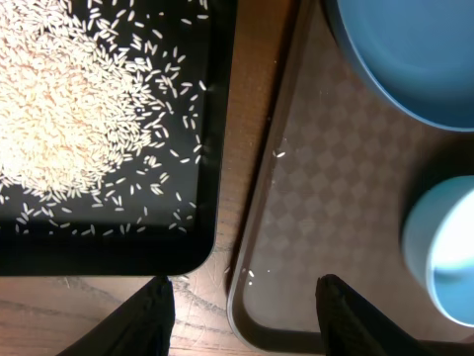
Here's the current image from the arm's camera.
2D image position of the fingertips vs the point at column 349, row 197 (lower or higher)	lower
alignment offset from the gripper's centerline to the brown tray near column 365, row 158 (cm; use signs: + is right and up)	(+9.7, -2.4)
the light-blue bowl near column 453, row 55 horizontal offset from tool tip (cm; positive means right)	+16.2
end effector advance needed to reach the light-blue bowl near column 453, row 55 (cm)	19.0
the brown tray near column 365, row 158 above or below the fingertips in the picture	above
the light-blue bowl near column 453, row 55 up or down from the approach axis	up
